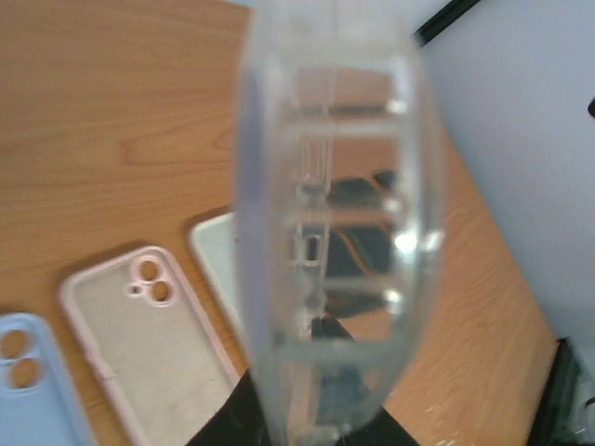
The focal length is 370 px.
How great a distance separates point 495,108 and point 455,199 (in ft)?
0.80

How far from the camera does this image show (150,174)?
0.30 metres

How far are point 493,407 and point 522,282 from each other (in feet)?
1.08

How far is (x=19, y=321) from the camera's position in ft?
0.68

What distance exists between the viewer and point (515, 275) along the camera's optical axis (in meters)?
0.72

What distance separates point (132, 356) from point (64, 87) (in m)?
0.21

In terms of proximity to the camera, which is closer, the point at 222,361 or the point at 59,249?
the point at 59,249

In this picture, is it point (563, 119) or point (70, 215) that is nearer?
point (70, 215)

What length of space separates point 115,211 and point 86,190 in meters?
0.02

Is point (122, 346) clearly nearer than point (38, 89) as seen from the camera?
Yes

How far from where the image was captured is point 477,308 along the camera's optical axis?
56.7cm

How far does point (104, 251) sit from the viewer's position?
0.836ft

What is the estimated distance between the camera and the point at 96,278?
0.24m

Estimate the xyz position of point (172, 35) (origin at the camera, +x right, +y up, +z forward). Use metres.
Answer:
(-0.126, 0.195, 0.373)

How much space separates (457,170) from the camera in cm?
73.0

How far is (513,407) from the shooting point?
526mm

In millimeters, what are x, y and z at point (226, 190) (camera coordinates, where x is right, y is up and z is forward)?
(-64, 32, 343)
